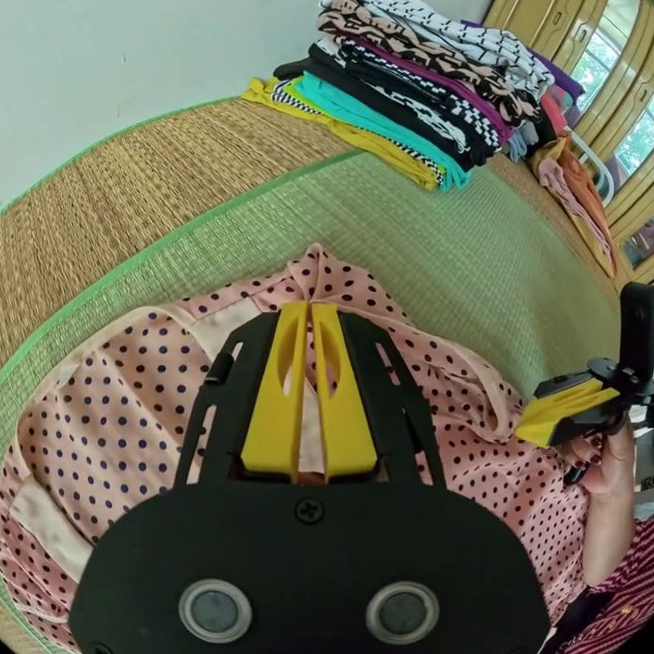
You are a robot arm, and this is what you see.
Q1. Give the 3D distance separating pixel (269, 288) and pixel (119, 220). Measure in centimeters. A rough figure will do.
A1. 22 centimeters.

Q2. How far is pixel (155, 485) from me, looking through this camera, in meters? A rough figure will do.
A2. 0.16 meters.

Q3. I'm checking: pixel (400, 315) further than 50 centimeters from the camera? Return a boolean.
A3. False

